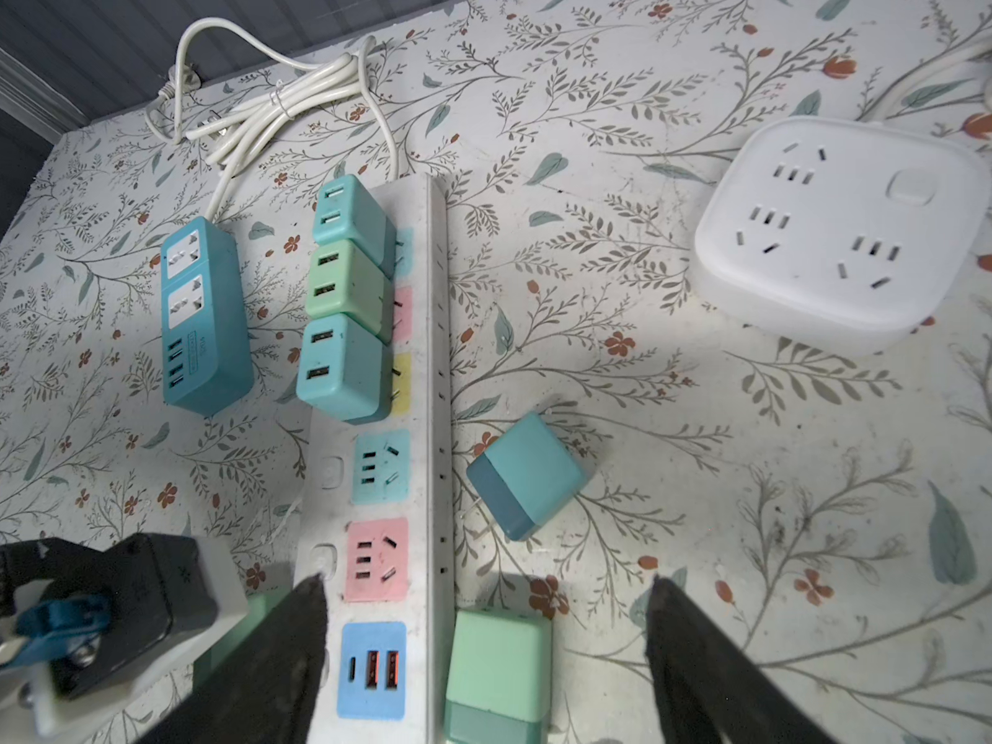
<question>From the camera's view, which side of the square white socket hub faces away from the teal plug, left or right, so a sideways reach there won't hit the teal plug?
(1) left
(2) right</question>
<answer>2</answer>
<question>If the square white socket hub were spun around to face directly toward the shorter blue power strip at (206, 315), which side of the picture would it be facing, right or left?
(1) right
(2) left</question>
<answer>2</answer>
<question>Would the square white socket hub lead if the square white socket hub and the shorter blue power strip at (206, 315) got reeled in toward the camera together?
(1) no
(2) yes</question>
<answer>2</answer>
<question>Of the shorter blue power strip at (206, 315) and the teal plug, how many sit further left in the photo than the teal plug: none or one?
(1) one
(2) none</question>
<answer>1</answer>
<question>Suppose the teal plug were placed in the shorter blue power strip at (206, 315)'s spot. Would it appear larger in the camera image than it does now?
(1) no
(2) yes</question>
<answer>1</answer>
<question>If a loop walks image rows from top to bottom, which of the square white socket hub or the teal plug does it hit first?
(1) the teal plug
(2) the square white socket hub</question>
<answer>2</answer>
